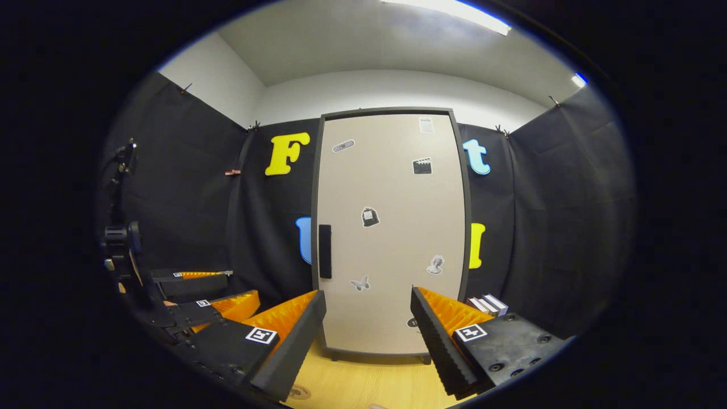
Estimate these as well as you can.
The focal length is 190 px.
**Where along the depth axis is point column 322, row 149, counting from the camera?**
42.7 cm or so.

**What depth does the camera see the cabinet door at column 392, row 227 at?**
36.9 cm, roughly.

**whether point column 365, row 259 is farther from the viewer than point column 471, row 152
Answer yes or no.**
No

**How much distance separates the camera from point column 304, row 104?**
I'd say 120.2 cm.

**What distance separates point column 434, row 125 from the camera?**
About 37.1 cm.

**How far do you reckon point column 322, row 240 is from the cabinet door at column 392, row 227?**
Looks like 15.4 cm.

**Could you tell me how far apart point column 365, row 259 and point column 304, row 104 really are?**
They're about 145.7 cm apart.

